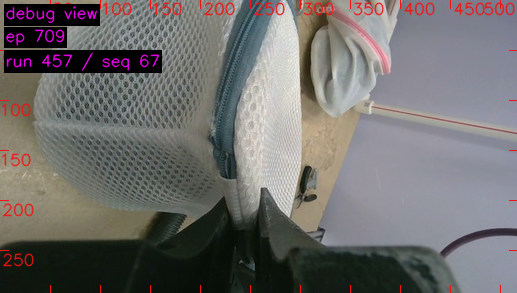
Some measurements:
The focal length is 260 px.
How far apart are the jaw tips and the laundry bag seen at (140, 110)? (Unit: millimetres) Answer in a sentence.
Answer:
That's about 70 mm.
